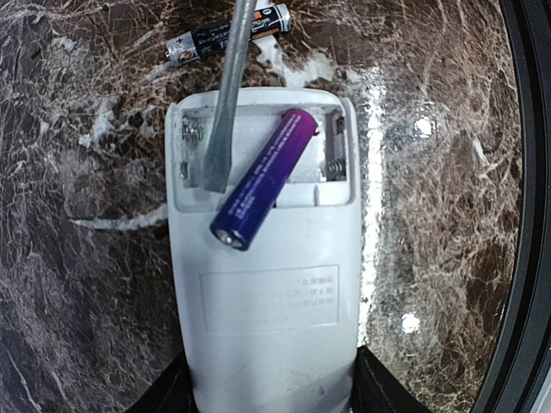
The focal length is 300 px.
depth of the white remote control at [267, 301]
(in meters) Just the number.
0.077
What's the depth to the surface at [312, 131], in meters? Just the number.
0.078
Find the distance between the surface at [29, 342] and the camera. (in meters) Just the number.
0.100
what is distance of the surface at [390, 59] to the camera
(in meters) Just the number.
0.090
